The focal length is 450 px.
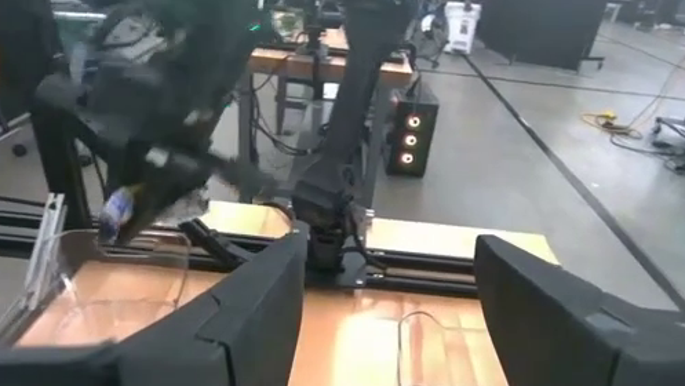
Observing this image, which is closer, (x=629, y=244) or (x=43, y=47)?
(x=43, y=47)

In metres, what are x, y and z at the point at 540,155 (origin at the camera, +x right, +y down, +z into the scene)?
(1.515, -0.290, 3.387)

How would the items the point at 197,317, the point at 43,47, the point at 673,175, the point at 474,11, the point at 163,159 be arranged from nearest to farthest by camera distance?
the point at 197,317
the point at 163,159
the point at 43,47
the point at 673,175
the point at 474,11

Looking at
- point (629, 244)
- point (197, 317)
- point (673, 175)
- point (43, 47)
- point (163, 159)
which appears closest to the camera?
point (197, 317)

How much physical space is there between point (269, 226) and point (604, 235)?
2.358m

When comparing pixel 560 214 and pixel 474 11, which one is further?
pixel 474 11

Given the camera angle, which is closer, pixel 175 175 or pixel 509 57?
pixel 175 175

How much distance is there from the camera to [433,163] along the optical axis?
3072 mm

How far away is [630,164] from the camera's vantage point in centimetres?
340.3

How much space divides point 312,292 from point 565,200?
2585 millimetres

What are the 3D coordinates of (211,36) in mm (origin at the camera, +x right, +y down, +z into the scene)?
(-89, -107, 305)

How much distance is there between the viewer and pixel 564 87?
5.055 m

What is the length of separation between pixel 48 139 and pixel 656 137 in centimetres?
453.5

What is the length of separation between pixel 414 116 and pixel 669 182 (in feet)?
6.800

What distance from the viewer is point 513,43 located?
5.258 meters

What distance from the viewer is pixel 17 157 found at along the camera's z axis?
2.479 meters

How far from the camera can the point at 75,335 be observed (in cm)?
54.3

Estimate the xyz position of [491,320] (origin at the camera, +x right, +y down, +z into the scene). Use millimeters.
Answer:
(32, 27, 96)

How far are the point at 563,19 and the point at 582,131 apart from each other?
5.974 feet

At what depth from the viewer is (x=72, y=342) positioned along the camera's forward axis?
0.535m

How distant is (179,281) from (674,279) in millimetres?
2462

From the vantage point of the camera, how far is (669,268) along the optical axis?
2.269 meters

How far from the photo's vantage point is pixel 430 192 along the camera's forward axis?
2.716 meters
